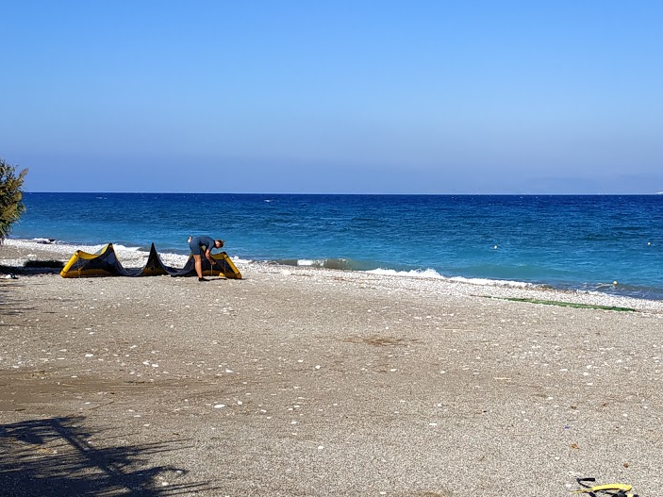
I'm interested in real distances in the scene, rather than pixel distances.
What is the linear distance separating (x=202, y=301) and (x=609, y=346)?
6.89 metres

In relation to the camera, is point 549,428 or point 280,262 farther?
point 280,262

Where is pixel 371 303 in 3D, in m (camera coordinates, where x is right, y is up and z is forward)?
(0.67, -0.92, 15.79)

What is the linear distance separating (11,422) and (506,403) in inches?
161

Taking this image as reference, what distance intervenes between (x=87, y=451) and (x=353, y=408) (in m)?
2.35

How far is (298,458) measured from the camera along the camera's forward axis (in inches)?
257

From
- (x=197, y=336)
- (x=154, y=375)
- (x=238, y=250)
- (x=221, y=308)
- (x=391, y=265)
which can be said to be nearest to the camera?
(x=154, y=375)

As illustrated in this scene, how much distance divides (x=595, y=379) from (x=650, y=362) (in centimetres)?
130

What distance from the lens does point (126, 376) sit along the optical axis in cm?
945

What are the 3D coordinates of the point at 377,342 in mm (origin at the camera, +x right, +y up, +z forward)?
(579, -1170, 11662)

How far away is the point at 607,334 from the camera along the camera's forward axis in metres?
12.4

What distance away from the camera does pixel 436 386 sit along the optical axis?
9085 millimetres

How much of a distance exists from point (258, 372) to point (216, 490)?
391 cm

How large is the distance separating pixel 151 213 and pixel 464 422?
7602 centimetres

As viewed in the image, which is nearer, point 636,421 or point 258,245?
point 636,421

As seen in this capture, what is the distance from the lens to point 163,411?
26.0 ft

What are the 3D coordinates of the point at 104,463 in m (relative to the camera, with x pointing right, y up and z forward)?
(-1.50, -1.43, 6.39)

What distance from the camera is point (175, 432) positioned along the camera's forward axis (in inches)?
284

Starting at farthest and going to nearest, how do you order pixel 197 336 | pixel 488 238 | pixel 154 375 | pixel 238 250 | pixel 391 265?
1. pixel 488 238
2. pixel 238 250
3. pixel 391 265
4. pixel 197 336
5. pixel 154 375

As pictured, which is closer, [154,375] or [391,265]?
[154,375]

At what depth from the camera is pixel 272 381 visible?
366 inches

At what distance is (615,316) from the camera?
1457 centimetres

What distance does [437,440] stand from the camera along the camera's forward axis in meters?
6.99
